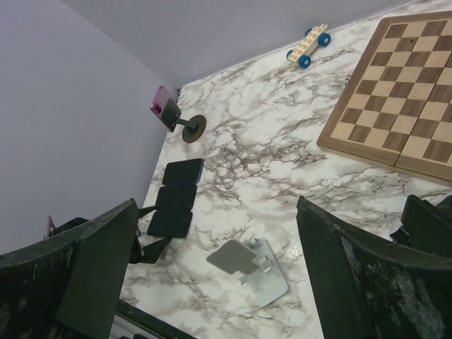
The small grey folding phone stand at pixel (x=253, y=259): how far in front of the fingers, along the direction the hand points? A rough figure will do. Reply in plain English.

The small grey folding phone stand at pixel (x=253, y=259): 11 centimeters.

After a 10 centimeters push forward along its pointing axis, is the end effector still shy of the chessboard at pixel (x=390, y=120)? Reply YES or NO.

YES

gripper has to go left to reach the chessboard at pixel (x=390, y=120)? Reply YES or NO.

NO

Which side of the fingers is the small grey folding phone stand at pixel (x=253, y=259) on, and how far over? A rough figure will do. Reply in plain English.

Maybe 5 centimeters right.

